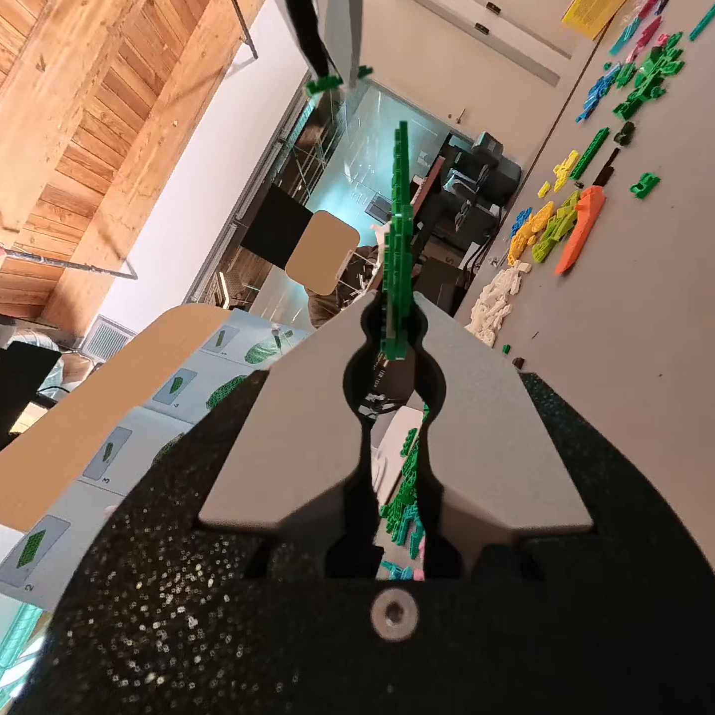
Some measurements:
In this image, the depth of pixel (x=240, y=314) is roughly 62.1 centimetres.
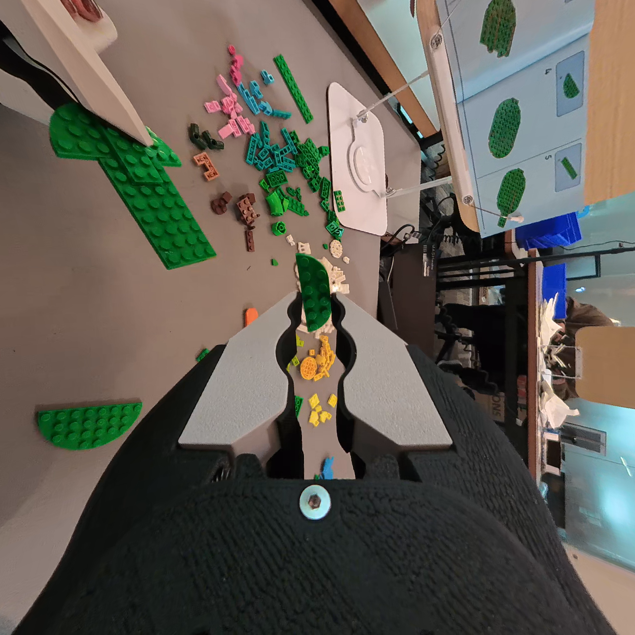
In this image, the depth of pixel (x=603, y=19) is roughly 27.1 centimetres.
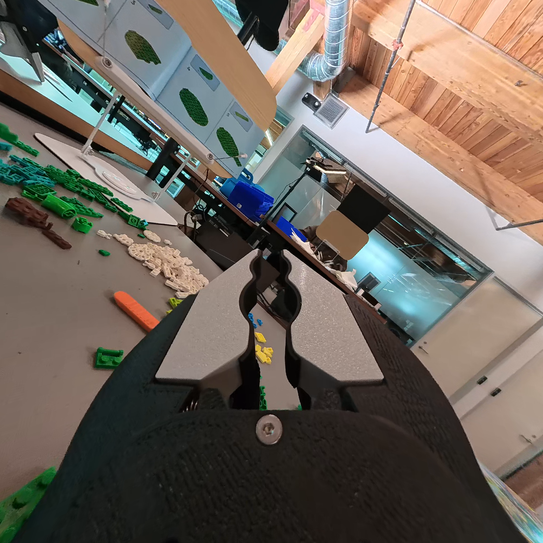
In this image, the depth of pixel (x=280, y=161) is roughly 404.9 centimetres.
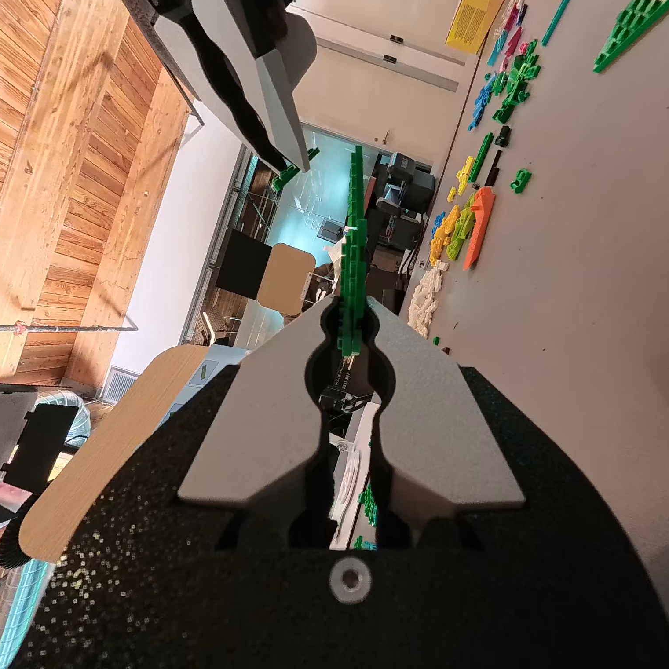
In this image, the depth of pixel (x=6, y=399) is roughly 67.2 centimetres.
